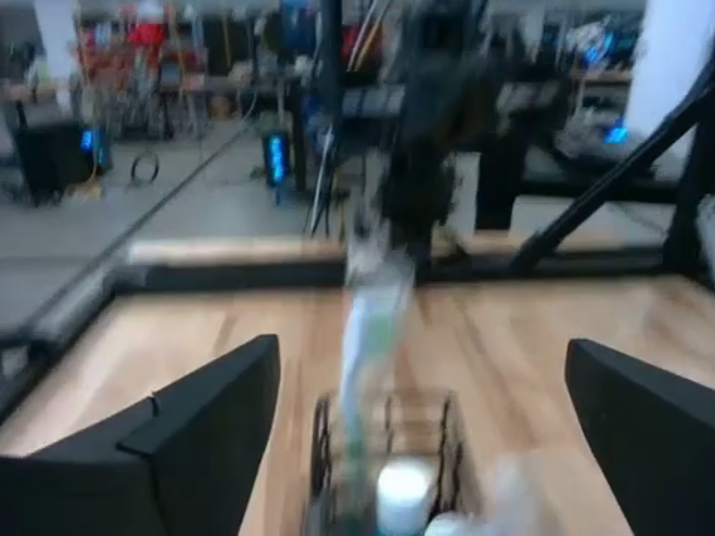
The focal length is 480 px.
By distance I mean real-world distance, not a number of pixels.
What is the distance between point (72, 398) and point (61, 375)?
4.5 cm

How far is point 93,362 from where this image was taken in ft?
1.70

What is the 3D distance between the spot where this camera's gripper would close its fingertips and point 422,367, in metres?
0.41

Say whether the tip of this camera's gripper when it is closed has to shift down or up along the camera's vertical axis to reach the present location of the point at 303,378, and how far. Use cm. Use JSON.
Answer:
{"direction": "down", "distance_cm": 9.1}

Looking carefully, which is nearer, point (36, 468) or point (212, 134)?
point (36, 468)

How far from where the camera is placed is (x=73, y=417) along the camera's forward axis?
43.8 cm

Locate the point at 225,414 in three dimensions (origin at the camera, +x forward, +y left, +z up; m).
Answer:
(0.080, 0.022, -0.024)

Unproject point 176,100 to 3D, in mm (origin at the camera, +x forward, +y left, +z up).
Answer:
(3827, 1405, 1305)

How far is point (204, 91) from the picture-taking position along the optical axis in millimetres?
3835

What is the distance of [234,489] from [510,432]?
0.38 m

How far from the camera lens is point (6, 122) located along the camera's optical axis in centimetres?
345.6

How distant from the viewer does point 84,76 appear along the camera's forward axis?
362.0 centimetres

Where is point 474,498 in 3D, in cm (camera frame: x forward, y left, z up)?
(35.1, -8.7, -17.1)

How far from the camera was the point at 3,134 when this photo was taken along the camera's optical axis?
3.46 meters

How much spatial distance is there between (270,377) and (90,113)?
423.2 cm

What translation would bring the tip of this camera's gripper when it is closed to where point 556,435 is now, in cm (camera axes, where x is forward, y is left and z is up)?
(29.7, -15.6, -12.4)

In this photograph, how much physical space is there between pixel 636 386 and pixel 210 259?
0.65m

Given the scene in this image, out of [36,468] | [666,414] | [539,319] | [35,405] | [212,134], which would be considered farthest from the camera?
[212,134]

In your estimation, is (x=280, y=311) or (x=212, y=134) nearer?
(x=280, y=311)

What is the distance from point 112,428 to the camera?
0.219 feet

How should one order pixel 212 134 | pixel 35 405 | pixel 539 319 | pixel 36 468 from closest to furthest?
pixel 36 468 → pixel 35 405 → pixel 539 319 → pixel 212 134

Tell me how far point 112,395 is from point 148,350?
0.249 feet

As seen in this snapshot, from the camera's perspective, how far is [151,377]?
492mm

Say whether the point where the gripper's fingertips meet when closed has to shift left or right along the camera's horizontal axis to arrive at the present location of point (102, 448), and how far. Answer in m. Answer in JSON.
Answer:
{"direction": "left", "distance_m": 0.047}

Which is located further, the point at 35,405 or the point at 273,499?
the point at 35,405

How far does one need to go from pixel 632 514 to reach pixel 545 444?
34.8 centimetres

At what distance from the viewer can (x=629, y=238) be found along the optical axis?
71.8 centimetres
